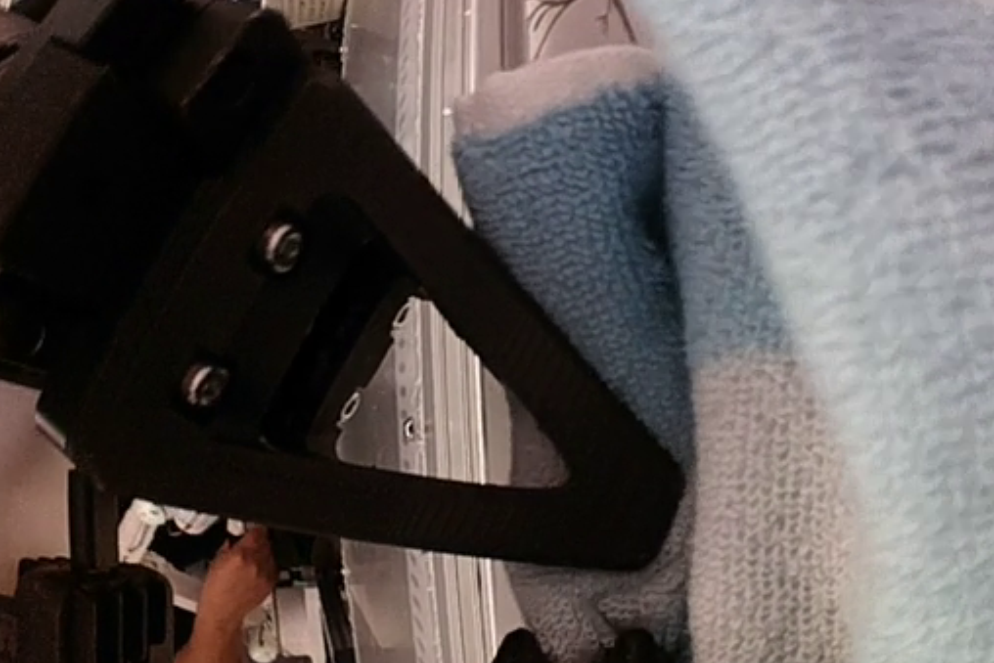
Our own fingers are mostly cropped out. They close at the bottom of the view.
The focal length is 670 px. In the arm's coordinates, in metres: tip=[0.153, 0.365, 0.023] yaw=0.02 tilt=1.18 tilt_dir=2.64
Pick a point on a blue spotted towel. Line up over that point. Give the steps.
Blue spotted towel: at (940, 550)
Going straight down, the gripper lands at: (691, 624)
Offset right in the image ≈ 0.050 m
Offset up in the image ≈ 0.026 m
Image right, in the arm's axes = (cos(yaw), sin(yaw)) = (cos(0.02), sin(0.02)) = (1.000, 0.020)
Image up, in the arm's axes = (-sin(yaw), cos(yaw)) = (-0.020, 1.000)
Move = offset right · image right + offset up · image up = 0.050 · (1.000, 0.020) + 0.026 · (-0.020, 1.000) = (0.049, 0.027) m
Target = tip + move = (0.153, 0.365) + (0.049, 0.027) = (0.202, 0.392) m
Length of the move = √(0.049² + 0.027²) = 0.056 m
Already lined up (within 0.02 m)? 0.056 ≥ 0.02, so no
